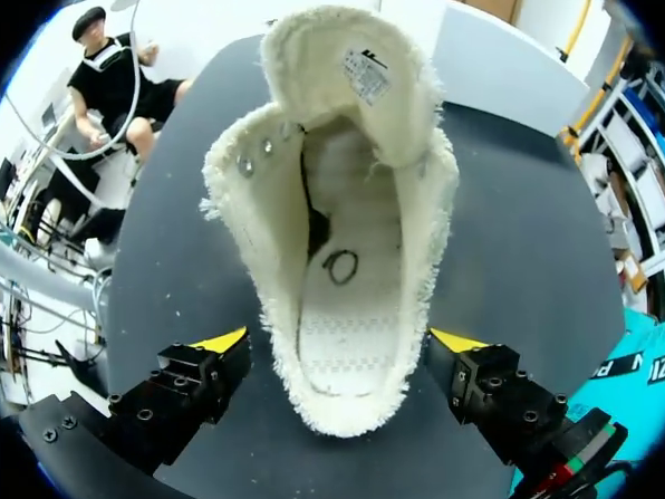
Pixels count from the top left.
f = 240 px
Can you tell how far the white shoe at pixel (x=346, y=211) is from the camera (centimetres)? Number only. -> 17.2
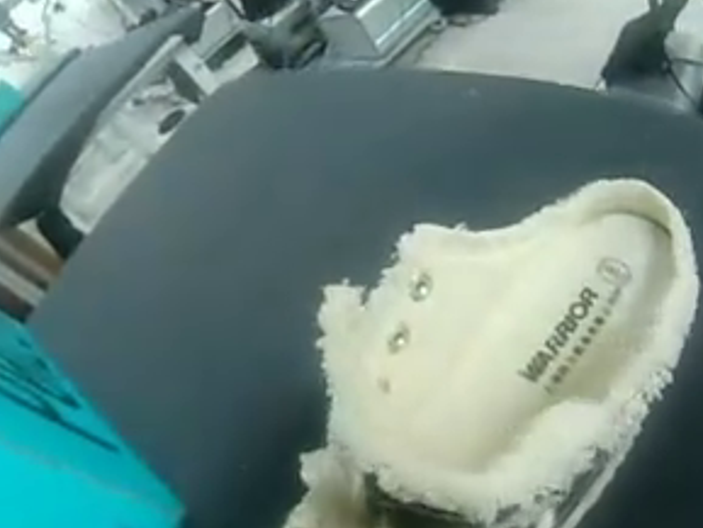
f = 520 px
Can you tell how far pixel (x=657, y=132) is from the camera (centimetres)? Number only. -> 28.3
